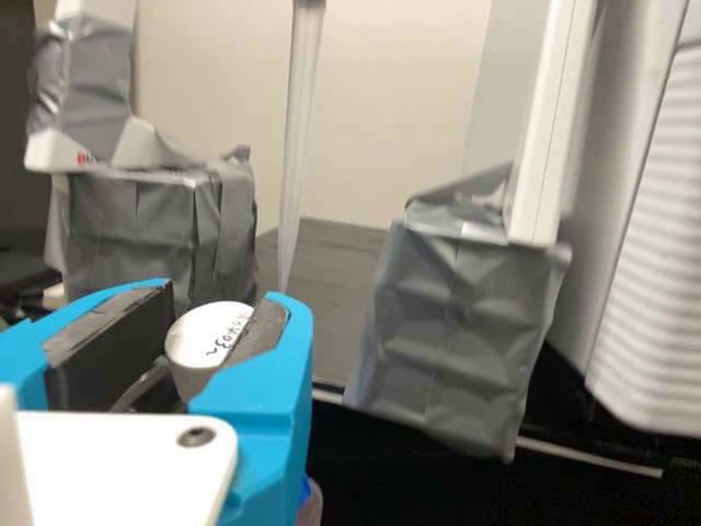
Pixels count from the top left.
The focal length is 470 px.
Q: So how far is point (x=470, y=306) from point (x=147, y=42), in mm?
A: approx. 781mm
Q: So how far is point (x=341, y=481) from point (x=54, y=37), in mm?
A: approx. 316mm
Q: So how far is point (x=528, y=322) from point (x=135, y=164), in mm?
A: approx. 266mm
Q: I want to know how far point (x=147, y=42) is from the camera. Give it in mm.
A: approx. 791mm
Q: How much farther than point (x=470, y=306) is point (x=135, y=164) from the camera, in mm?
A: approx. 91mm
